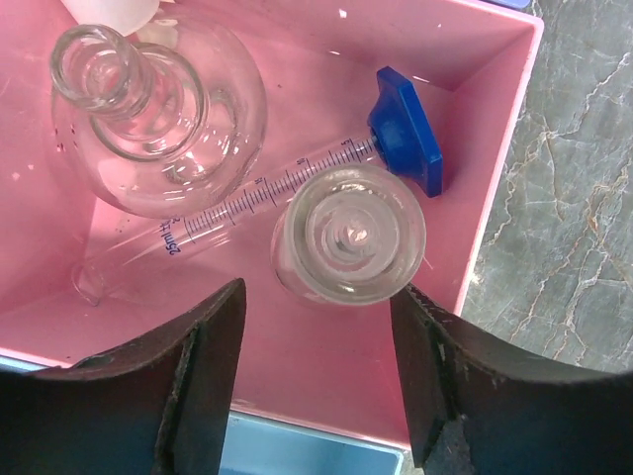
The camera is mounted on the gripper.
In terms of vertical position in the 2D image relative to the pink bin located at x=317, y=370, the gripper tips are further up.
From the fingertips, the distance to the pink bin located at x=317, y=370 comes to 4.4 centimetres.
